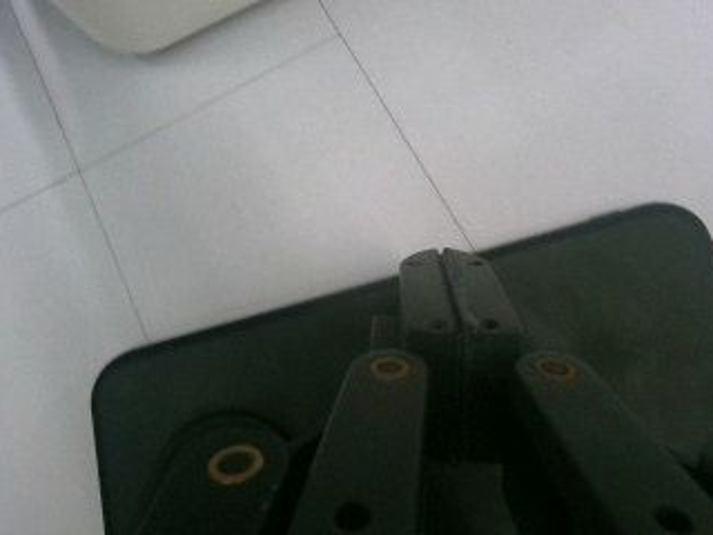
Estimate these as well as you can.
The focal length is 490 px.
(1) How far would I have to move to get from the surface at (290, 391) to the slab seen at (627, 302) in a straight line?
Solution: Roughly 3.4 inches.
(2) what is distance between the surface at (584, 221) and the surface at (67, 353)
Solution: Roughly 5.8 inches.
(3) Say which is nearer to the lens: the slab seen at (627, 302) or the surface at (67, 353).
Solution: The slab seen at (627, 302).
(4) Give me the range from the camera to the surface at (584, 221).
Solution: Roughly 4.8 inches.
